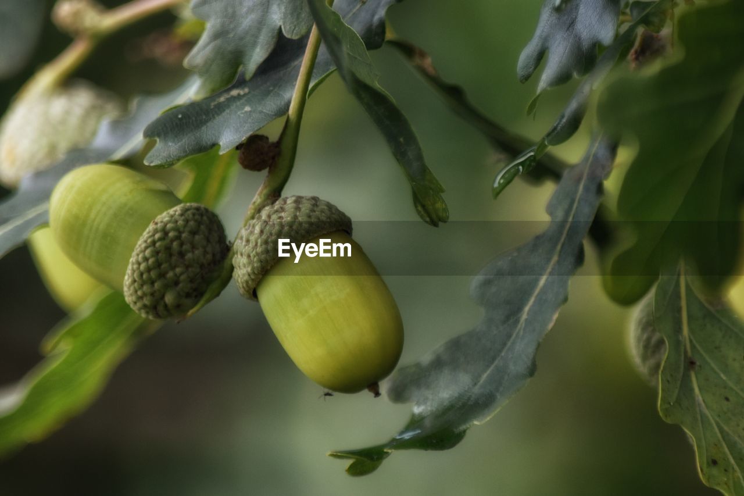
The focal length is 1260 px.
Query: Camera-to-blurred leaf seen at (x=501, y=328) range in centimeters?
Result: 17.3
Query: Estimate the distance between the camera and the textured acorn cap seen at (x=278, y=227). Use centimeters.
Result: 16.7
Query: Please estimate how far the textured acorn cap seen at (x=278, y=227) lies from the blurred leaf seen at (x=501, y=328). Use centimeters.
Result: 3.4
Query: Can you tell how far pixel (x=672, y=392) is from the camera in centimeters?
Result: 16.8
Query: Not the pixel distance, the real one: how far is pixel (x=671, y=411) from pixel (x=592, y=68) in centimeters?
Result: 4.6
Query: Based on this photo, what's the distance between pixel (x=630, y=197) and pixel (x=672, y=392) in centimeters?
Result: 2.7
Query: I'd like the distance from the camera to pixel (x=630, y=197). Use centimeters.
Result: 16.3
